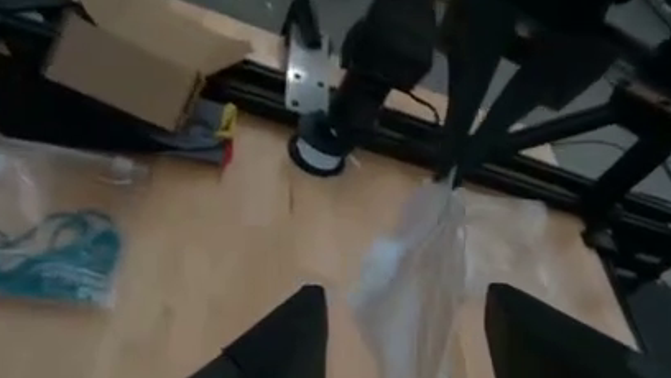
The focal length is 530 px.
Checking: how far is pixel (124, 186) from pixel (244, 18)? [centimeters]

178.4

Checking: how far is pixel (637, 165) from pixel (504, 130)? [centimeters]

52.9

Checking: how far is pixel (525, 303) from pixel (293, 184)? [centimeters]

46.4

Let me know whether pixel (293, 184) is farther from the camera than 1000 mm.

no

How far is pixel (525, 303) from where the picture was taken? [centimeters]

9.3

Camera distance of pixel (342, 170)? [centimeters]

59.5

